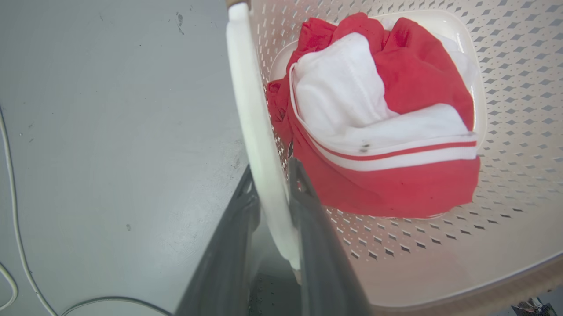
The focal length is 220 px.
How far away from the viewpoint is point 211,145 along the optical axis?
399mm

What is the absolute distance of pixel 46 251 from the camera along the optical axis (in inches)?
15.83

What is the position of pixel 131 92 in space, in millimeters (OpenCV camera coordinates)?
(-281, -111, 400)

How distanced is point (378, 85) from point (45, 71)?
1.977ft

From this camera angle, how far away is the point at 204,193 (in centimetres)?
40.2

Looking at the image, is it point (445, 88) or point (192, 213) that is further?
point (192, 213)

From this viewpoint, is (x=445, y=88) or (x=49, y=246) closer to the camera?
(x=445, y=88)

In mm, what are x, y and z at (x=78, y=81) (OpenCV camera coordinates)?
(-394, -135, 403)

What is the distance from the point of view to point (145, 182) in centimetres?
40.2

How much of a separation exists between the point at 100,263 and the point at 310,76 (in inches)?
20.74

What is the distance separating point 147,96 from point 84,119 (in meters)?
0.134

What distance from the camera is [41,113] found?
1.306ft

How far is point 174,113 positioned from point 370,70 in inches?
13.90

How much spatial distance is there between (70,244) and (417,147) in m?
0.600

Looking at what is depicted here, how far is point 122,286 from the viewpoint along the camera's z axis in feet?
1.337

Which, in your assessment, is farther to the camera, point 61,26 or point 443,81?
point 61,26

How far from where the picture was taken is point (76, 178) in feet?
1.311

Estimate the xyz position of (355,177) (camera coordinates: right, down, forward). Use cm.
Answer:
(5.5, 2.0, 16.1)

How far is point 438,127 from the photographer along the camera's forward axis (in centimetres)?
14.5

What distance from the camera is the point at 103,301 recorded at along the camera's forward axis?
40.7cm

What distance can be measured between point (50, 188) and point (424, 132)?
1.993 feet
